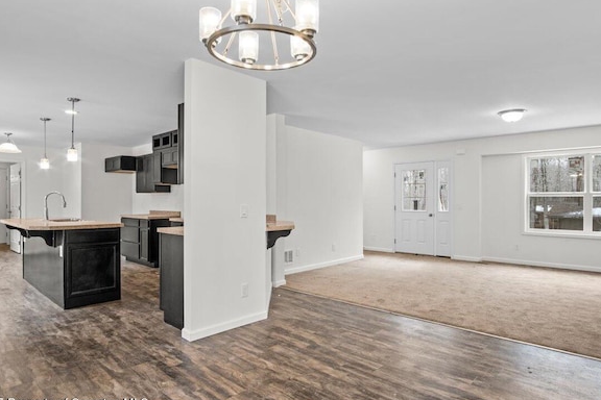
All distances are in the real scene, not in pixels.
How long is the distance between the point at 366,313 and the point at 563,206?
16.8 feet

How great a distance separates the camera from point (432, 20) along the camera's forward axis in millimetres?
2611

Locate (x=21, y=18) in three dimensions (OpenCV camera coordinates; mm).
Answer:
(-1901, -1240, 2536)

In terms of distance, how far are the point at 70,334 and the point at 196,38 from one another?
284 cm

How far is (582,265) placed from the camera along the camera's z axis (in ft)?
21.6

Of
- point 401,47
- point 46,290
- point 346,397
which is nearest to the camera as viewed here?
point 346,397

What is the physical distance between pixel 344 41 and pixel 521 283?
15.2 ft

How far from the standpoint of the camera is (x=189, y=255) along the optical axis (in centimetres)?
327

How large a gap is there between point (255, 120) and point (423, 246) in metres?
5.89

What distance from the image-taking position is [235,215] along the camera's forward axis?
141 inches

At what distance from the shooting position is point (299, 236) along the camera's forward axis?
6.35m

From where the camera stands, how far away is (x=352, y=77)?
384 cm

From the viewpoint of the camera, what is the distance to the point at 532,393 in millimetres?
2425

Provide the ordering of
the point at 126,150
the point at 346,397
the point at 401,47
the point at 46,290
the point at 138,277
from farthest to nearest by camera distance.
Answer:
the point at 126,150 > the point at 138,277 > the point at 46,290 > the point at 401,47 > the point at 346,397

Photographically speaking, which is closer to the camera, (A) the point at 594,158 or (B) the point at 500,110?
(B) the point at 500,110

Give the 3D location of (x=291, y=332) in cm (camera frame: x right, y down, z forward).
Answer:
(-8, 124, 347)

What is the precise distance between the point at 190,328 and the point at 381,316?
197 cm

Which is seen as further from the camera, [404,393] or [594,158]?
[594,158]

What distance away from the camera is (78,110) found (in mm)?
5199

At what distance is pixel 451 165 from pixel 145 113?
6.07 meters

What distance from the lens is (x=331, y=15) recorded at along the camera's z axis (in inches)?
99.3

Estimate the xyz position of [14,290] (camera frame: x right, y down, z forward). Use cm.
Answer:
(-390, 123, 506)

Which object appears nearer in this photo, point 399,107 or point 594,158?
point 399,107
